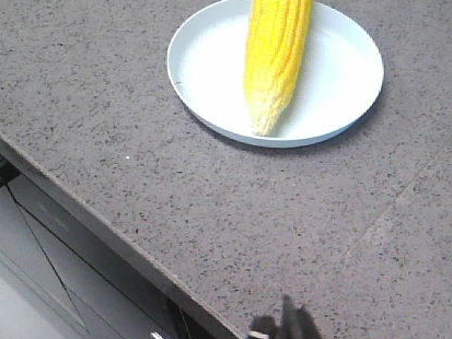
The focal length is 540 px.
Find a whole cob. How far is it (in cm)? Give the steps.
Pixel: (278, 42)
Endpoints: (245, 41), (304, 51)
Apparent size = sqrt((304 - 245)^2 + (51 - 41)^2) = 60 px
Real size ≈ 4.9 cm
Distance = focal length * real size / apparent size = 540 * 4.9 / 60 = 44.1 cm
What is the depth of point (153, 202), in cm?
39.2
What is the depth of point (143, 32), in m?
0.50
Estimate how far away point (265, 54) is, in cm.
42.4
